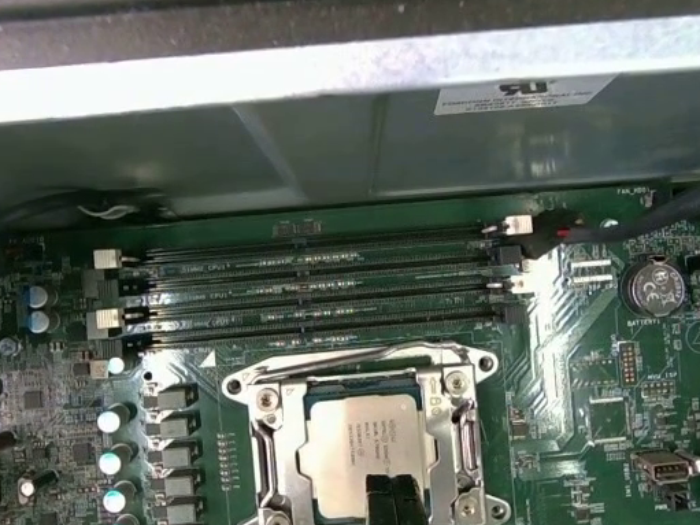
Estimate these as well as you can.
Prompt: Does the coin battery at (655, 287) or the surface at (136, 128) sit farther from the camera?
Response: The coin battery at (655, 287)

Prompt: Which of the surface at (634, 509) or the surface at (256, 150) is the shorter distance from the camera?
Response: The surface at (256, 150)

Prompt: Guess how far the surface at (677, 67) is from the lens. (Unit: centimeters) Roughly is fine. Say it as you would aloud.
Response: Six centimetres

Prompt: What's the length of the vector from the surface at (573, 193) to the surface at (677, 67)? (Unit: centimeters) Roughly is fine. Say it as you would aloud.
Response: Sixteen centimetres

